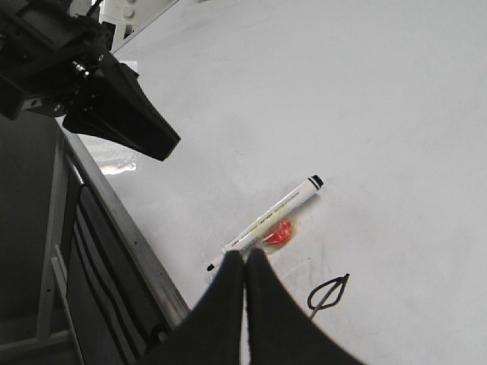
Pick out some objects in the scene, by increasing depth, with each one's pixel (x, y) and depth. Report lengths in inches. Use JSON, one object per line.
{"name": "white marker", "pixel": [310, 186], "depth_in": 14.1}
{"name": "red candy", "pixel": [283, 230], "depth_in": 14.1}

